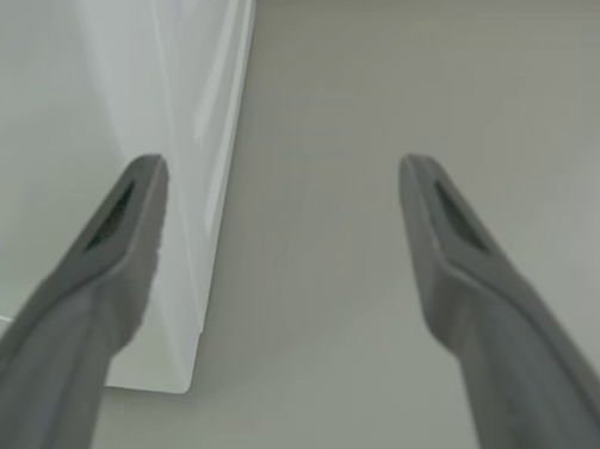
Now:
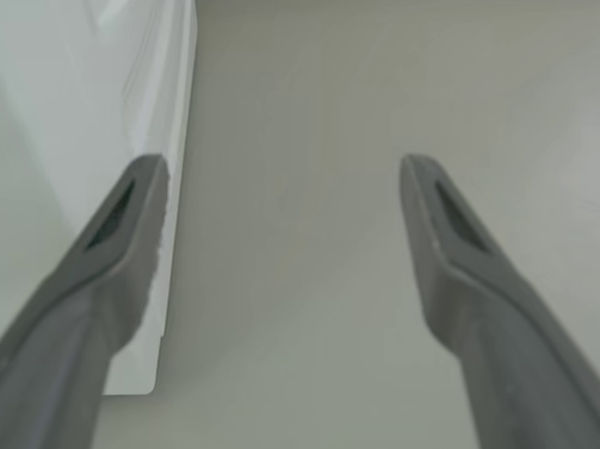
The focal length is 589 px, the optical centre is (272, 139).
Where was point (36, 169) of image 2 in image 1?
[103, 151]
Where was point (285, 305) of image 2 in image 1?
[327, 314]
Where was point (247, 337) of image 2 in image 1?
[285, 344]
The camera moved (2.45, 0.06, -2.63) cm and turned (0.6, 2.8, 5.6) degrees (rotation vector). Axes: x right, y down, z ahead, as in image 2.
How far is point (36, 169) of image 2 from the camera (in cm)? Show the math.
In image 1: (103, 151)
Lens distortion: small
Corrected for the turn = (103, 151) rotated by (-0.6, -2.8, -5.6) degrees = (74, 176)
Parallax in x = 74 − 36 = 38 px
Pixels from centre = 74 − 272 = -198 px
Depth = (focal length × move right − pixels from centre × move ahead) / parallax = (589 × 2.45 − (-198) × (-2.63)) / 38 = (1443.05 − 520.74) / 38 = 922.31 / 38 = 24.3 cm
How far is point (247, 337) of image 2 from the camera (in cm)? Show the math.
In image 1: (285, 344)
Lens distortion: small
Corrected for the turn = (285, 344) rotated by (-0.6, -2.8, -5.6) degrees = (277, 350)
Parallax in x = 277 − 247 = 30 px
Pixels from centre = 277 − 272 = 5 px
Depth = (focal length × move right − pixels from centre × move ahead) / parallax = (589 × 2.45 − 5 × (-2.63)) / 30 = (1443.05 − (-13.15)) / 30 = 1456.2 / 30 = 48.5 cm
